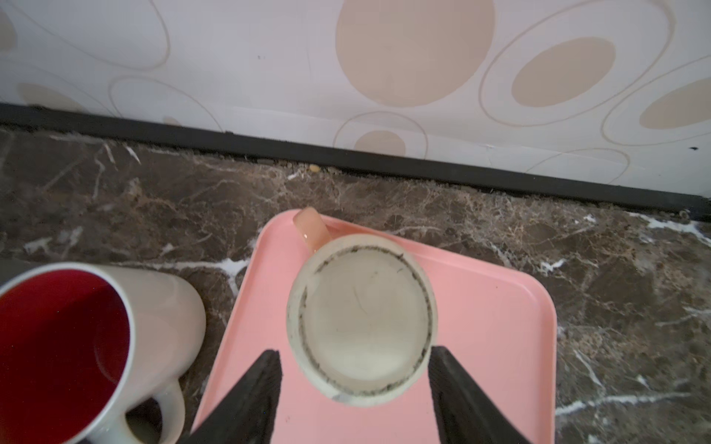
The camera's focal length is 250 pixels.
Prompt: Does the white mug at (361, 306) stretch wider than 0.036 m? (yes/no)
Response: yes

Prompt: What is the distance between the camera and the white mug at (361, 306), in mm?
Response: Maybe 127 mm.

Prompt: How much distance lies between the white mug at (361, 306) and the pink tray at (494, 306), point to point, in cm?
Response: Around 16.1 cm, point to point.

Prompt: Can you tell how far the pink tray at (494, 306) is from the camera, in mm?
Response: 226 mm from the camera.

